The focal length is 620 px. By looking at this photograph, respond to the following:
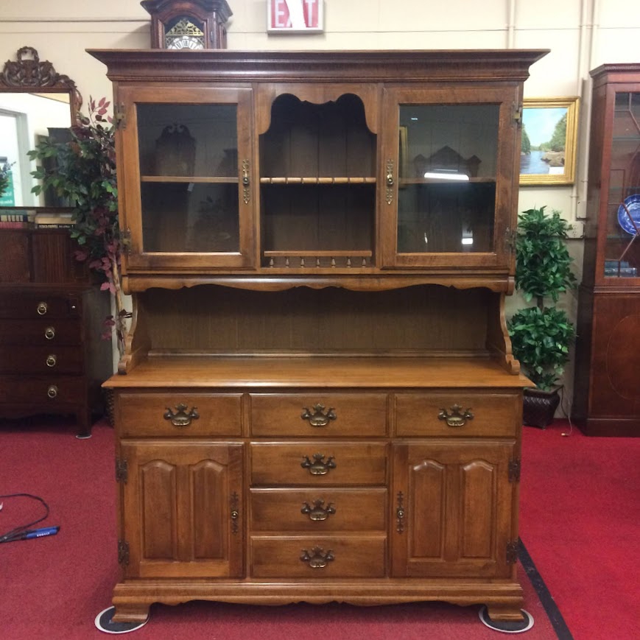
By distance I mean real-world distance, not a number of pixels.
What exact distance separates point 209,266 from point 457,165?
90 centimetres

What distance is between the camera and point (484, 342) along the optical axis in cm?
236

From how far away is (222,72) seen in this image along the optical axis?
1990mm

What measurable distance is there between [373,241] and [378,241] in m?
0.10

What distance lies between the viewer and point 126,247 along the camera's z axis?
205 cm

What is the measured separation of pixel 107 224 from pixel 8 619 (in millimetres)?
2119

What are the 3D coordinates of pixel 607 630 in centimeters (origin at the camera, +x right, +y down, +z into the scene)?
(93, 100, 200)

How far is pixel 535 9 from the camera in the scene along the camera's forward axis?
3.61 metres

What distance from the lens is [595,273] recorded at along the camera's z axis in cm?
361

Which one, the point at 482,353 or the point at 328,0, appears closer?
the point at 482,353

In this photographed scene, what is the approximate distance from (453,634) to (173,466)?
104cm

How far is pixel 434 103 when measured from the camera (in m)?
2.01

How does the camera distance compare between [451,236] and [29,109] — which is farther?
[29,109]

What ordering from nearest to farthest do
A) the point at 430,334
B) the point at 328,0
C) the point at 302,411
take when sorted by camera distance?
the point at 302,411, the point at 430,334, the point at 328,0

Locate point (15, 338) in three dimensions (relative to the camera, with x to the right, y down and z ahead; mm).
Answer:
(-1771, 107, 3607)

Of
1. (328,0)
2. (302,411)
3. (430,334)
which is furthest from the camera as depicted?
(328,0)

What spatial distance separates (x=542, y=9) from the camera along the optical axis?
3.61 meters

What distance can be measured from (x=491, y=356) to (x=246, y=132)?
119 centimetres

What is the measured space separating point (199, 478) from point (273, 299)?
725mm

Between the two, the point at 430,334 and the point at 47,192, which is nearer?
the point at 430,334

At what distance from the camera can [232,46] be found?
11.8ft

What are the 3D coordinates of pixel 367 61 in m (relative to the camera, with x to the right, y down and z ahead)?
(0.15, -0.82, 1.97)

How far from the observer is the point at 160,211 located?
6.92 feet
